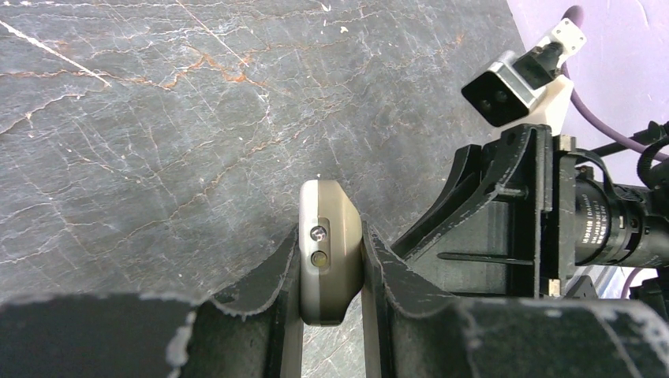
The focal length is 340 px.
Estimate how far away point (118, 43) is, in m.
0.189
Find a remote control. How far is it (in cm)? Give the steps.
Position in the image: (330, 252)
Endpoints: (329, 180), (332, 325)
Apparent size = sqrt((332 - 329)^2 + (325 - 180)^2) = 145 px
Actual size: about 4.6 cm
Distance from the camera = focal length * actual size / apparent size = 340 * 4.6 / 145 = 10.8 cm
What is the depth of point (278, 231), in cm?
22.1
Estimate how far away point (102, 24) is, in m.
0.186
